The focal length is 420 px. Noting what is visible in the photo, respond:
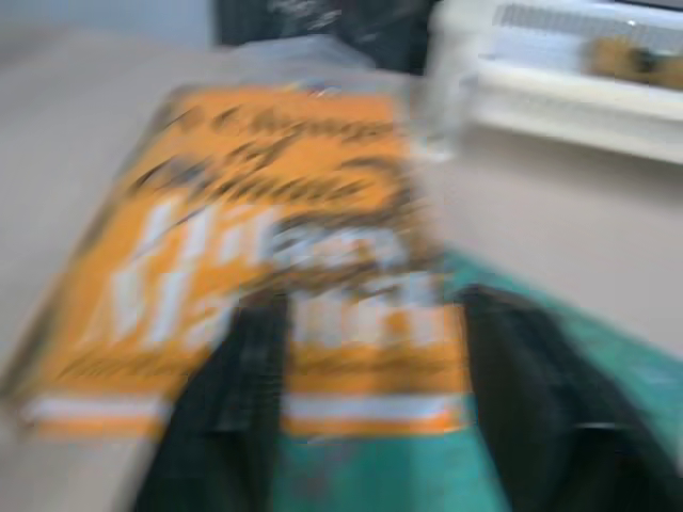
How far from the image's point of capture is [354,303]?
157 millimetres

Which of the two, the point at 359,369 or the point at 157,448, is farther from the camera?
the point at 359,369

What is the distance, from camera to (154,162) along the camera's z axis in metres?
0.21

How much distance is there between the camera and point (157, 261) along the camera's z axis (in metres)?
0.17

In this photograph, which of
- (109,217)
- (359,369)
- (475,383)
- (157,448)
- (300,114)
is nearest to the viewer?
(157,448)

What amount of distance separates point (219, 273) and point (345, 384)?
69 mm

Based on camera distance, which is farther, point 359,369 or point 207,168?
point 207,168

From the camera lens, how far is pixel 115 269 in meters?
0.16

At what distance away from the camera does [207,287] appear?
0.16m

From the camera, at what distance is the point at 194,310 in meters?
0.15

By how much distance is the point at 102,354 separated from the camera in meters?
0.14

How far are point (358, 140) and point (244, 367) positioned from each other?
0.653ft

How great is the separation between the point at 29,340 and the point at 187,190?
0.297 ft

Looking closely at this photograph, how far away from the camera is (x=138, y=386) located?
0.13 metres

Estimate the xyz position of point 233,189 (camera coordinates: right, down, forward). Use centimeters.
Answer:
(-4.9, -3.2, 20.4)

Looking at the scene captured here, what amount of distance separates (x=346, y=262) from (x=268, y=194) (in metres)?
0.06

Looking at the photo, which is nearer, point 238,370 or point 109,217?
point 238,370

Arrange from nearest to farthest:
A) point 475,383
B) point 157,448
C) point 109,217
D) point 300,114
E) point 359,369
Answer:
1. point 157,448
2. point 475,383
3. point 359,369
4. point 109,217
5. point 300,114

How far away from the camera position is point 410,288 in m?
0.17

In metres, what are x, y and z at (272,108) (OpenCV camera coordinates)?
(-0.039, -0.093, 0.266)

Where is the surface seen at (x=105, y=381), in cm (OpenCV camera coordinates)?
(-7.3, 4.0, 13.3)

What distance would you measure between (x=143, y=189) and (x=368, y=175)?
0.11 metres
